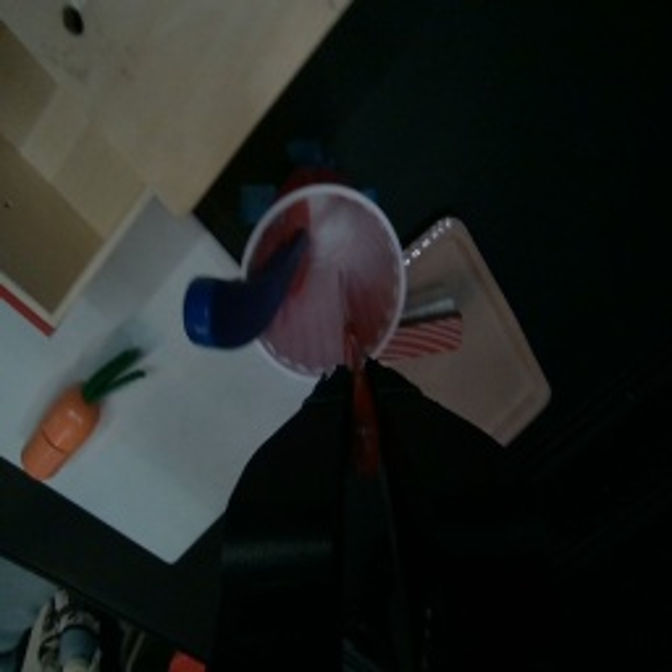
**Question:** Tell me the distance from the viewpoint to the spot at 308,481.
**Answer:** 0.080 metres

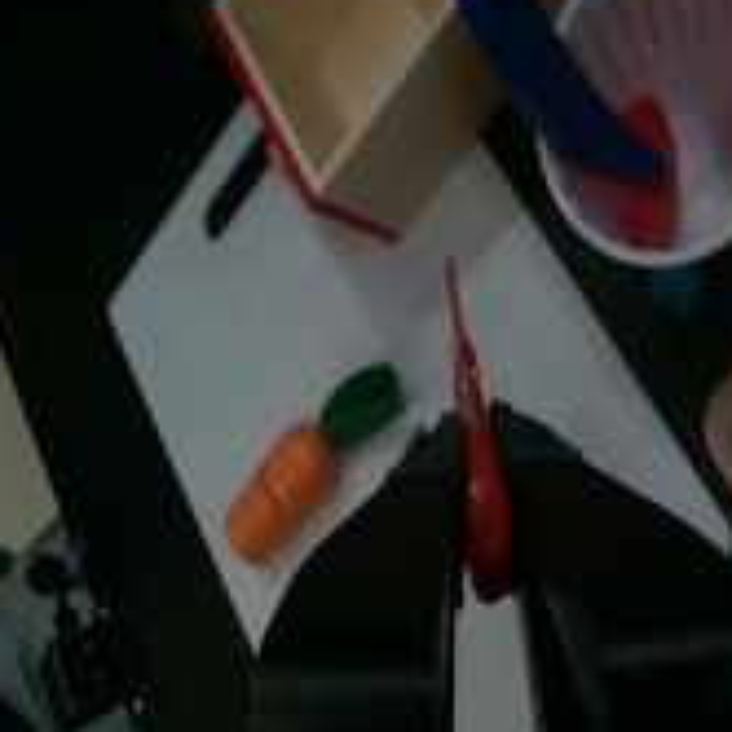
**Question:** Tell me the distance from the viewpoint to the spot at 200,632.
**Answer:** 0.499 metres

